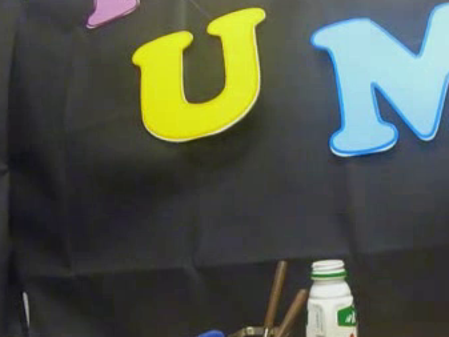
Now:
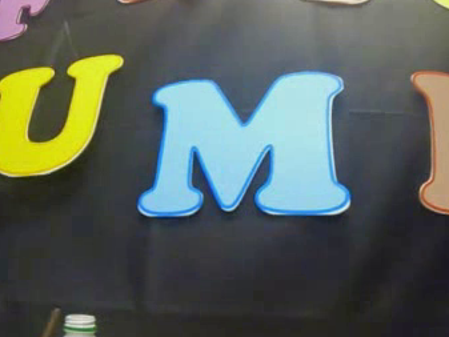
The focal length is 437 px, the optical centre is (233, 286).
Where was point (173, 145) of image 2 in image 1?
[351, 84]
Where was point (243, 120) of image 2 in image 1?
[414, 51]
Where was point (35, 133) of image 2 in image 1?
[194, 96]
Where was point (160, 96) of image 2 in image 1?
[318, 39]
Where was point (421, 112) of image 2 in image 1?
out of view
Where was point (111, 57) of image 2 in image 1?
[250, 11]
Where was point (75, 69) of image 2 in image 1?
[215, 28]
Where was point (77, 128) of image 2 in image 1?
[241, 82]
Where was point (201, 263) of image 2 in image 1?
[410, 196]
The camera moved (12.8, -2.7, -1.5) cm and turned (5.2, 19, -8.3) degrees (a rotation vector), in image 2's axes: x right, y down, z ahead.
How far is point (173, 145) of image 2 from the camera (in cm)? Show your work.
Same point in image 1: (351, 84)
Lens distortion: too large to triangulate
Depth: about 72.7 cm
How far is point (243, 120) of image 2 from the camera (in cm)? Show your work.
Same point in image 1: (414, 51)
Lens distortion: too large to triangulate
Depth: about 70.4 cm
